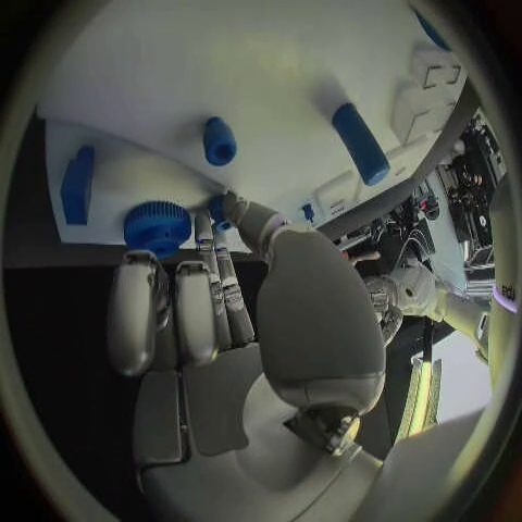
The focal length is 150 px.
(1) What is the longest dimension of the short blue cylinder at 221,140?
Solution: 1.9 cm or so.
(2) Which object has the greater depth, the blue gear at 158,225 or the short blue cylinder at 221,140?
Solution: the blue gear
